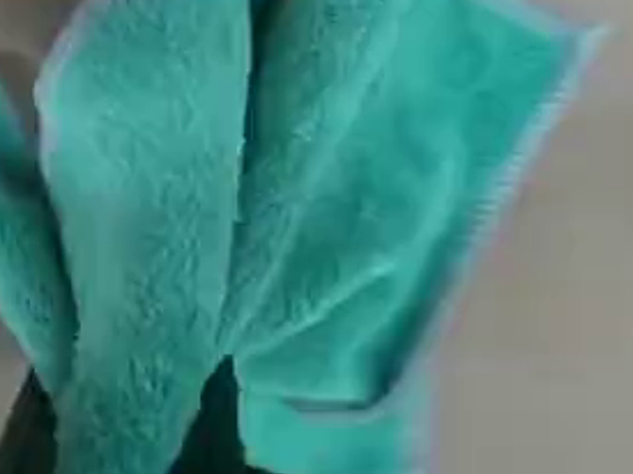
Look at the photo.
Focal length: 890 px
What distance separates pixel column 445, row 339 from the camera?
24.7 cm.

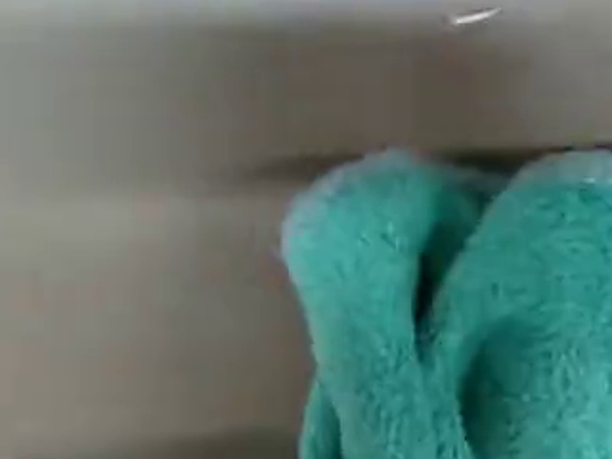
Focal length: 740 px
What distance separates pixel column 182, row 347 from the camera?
16.7 cm.

